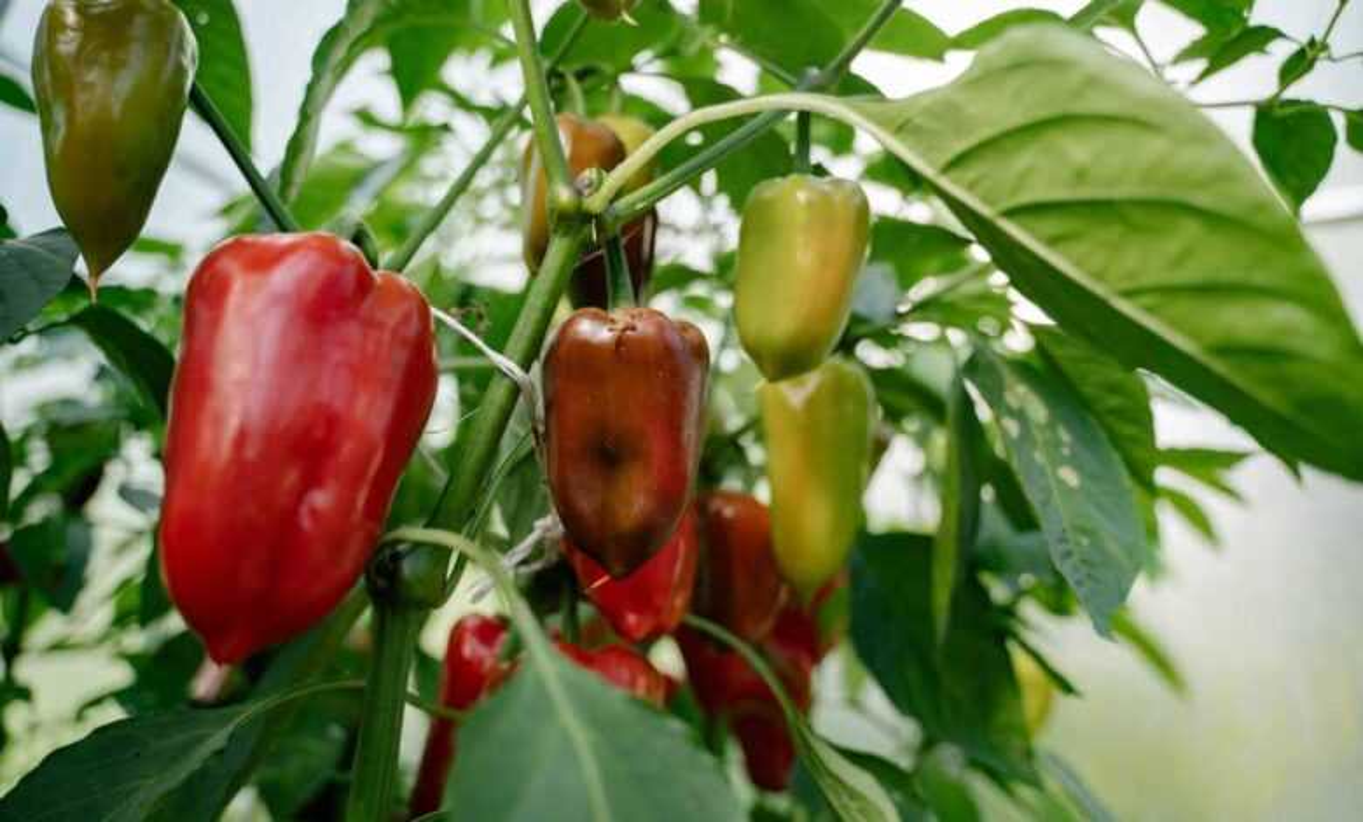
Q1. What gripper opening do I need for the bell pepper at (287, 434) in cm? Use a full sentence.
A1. The physical width of the bell pepper at (287, 434) comes out to 5.7 centimeters.

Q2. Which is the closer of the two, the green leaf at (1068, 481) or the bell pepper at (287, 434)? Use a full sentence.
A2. Measured from the camera, the closer of the green leaf at (1068, 481) and the bell pepper at (287, 434) is the bell pepper.

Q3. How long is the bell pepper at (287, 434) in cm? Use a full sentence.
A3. Judging from the image, the bell pepper at (287, 434) is about 10.3 centimeters long.

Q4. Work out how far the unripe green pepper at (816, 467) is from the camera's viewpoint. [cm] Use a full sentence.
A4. The camera sees the unripe green pepper at (816, 467) at a depth of 58.6 centimeters.

